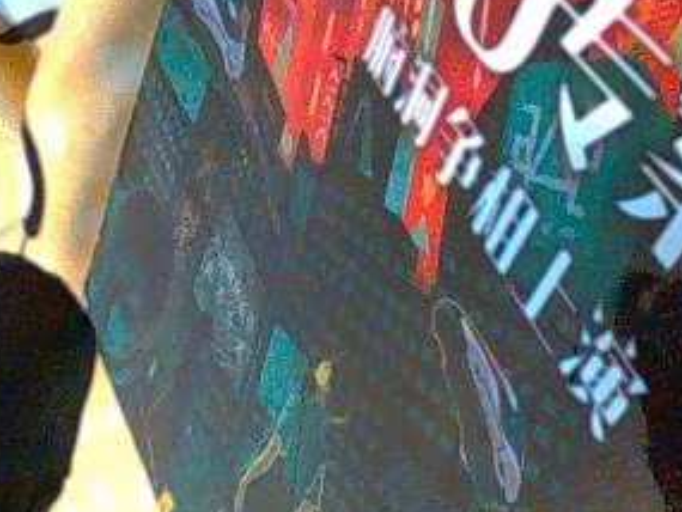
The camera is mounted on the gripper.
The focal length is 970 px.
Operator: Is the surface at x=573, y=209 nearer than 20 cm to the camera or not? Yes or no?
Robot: yes
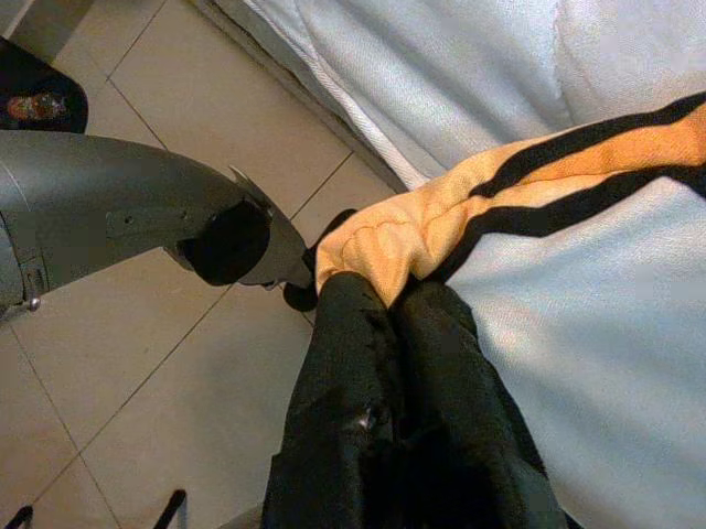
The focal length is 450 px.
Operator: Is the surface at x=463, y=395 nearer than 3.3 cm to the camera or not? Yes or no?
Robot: no
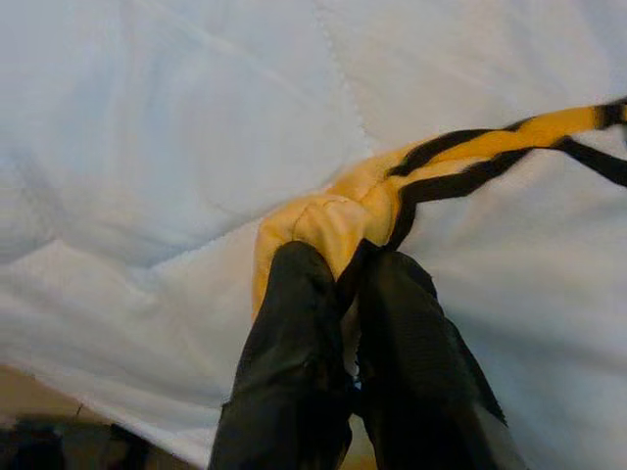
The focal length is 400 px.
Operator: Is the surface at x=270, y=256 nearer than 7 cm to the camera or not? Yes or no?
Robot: no
